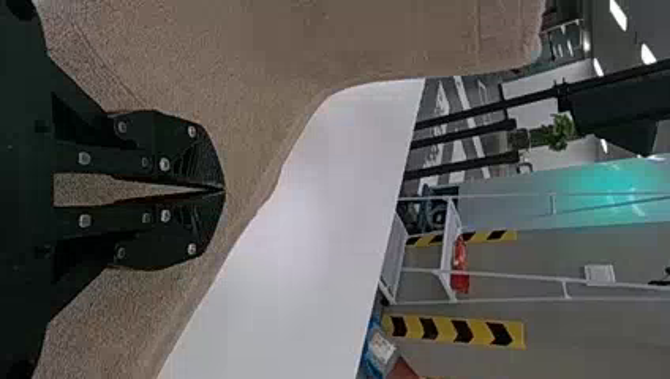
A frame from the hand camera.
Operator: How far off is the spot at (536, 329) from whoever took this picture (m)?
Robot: about 1.704 metres
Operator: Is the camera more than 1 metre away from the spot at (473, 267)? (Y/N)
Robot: Y
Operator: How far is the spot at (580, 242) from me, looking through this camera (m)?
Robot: about 1.908 metres
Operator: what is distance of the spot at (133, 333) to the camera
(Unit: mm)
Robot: about 196 millimetres
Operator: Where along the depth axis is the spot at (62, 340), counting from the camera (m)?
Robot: about 0.170 metres
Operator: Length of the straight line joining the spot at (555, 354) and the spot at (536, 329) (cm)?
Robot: about 15.8 centimetres
